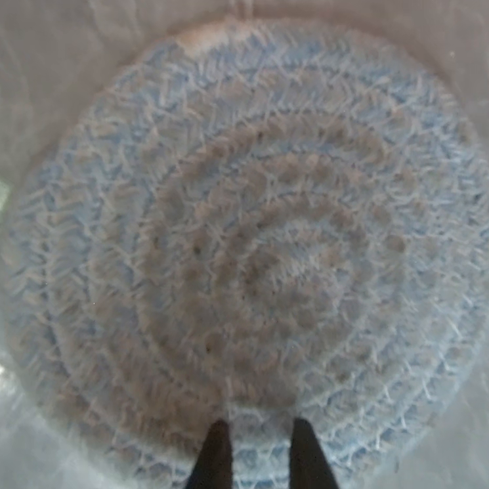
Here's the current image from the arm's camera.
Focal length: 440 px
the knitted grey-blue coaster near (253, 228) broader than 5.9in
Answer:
nope
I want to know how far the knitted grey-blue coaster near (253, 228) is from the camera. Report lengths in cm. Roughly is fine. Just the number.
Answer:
9
